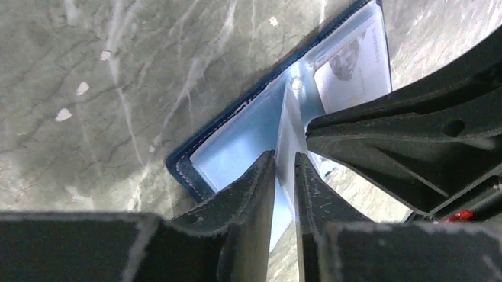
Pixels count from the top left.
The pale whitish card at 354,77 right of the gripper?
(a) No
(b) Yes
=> (b)
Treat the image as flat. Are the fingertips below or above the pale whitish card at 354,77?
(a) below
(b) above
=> (a)
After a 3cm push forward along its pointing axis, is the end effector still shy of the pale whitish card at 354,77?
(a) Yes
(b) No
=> (a)
